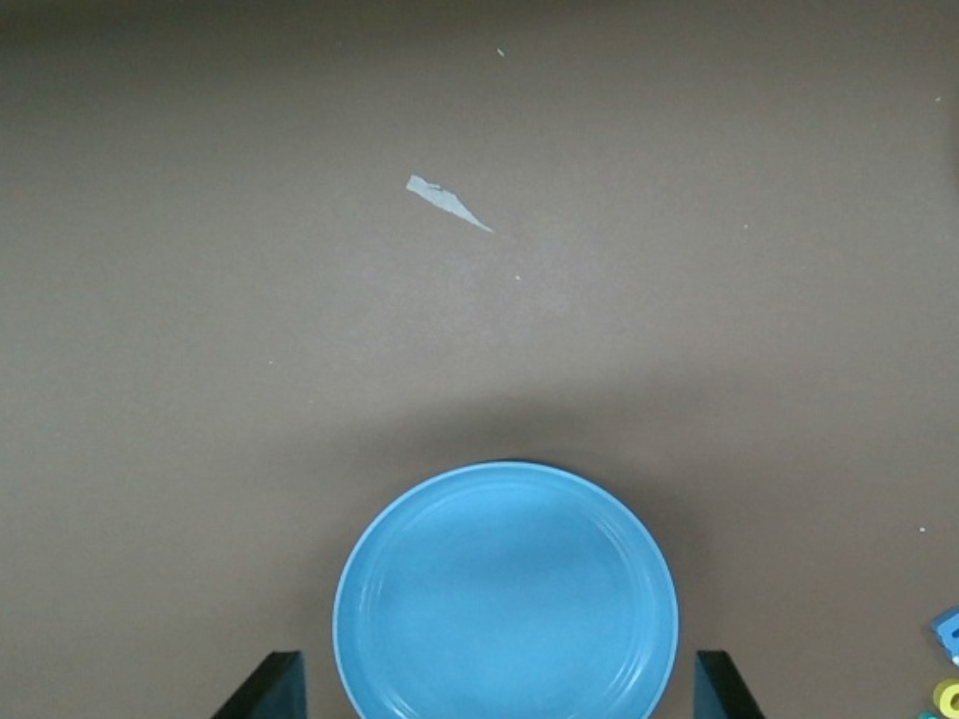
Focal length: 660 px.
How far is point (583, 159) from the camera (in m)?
0.378
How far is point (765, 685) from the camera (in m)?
0.418
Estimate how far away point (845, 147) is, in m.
0.386
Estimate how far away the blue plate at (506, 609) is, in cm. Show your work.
True size ≈ 19.6 cm
Opposite edges: (334, 626), (677, 626)
Size in pixels = 677 - 334 = 343 px
Distance from the camera = focal length × true size / size in pixels = 660 × 19.6 / 343 = 37.7 cm
